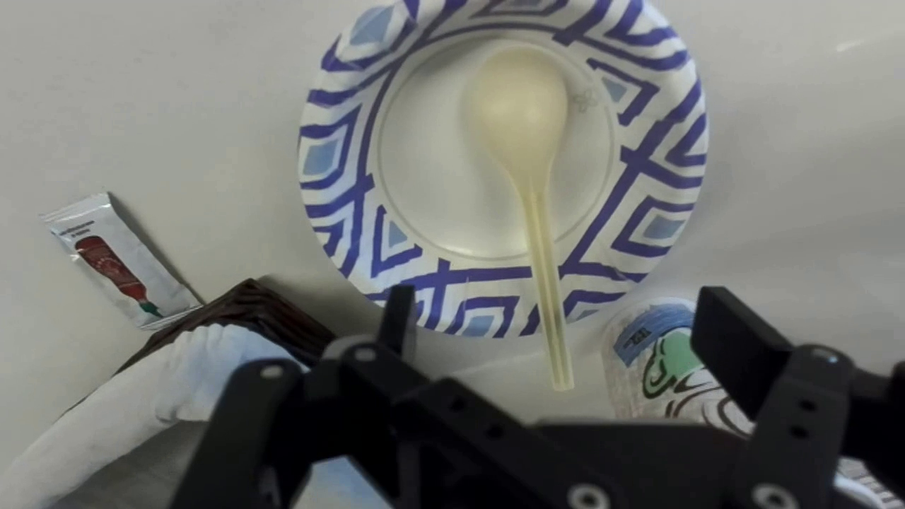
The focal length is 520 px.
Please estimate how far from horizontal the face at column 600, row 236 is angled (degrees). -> About 65°.
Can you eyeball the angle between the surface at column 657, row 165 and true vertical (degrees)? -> About 25°.
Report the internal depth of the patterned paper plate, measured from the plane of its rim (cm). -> About 3.3 cm.
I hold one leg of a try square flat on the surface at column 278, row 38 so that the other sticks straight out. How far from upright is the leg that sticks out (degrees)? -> About 0°.
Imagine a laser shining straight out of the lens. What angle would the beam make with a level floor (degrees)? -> About 56°.
